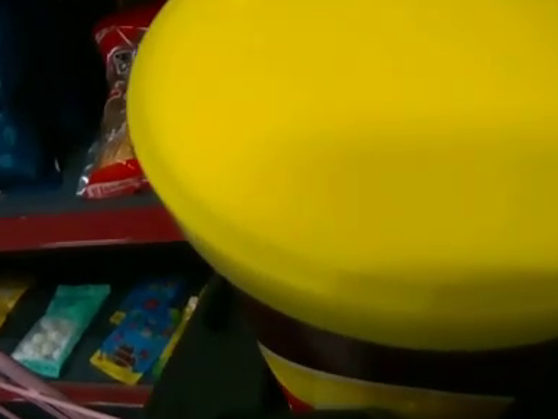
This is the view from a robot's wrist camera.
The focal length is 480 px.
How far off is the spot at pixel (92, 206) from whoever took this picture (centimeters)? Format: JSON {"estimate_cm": 57.3}
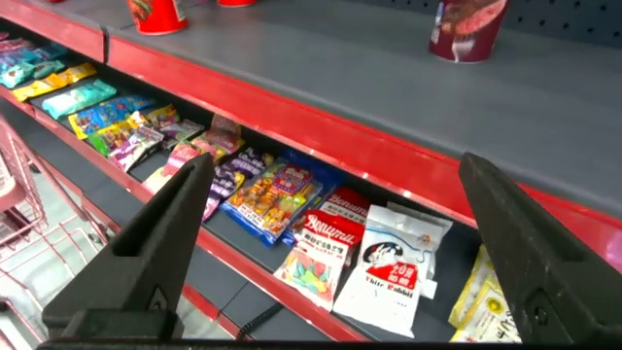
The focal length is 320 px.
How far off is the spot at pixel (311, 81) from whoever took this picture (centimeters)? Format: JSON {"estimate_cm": 32.1}
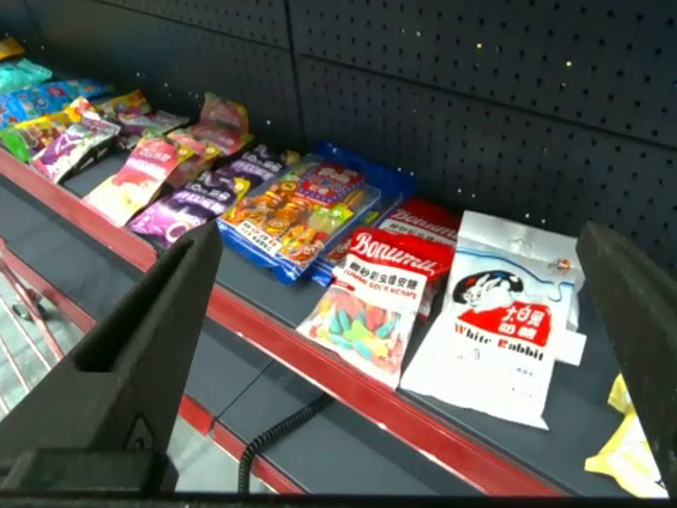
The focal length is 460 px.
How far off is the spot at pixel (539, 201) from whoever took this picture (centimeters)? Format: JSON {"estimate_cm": 57.1}
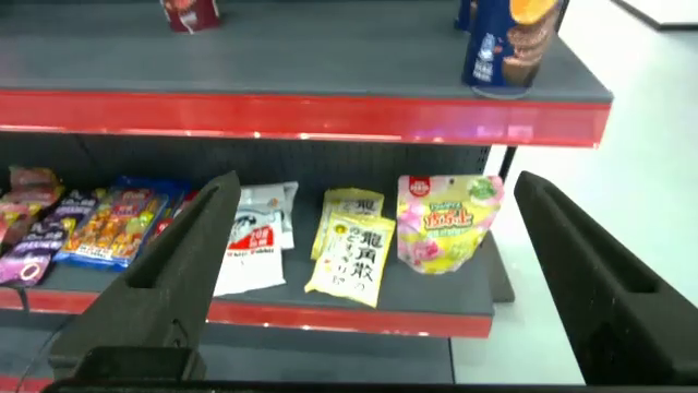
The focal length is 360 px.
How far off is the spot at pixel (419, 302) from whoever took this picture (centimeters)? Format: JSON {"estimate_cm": 64.1}
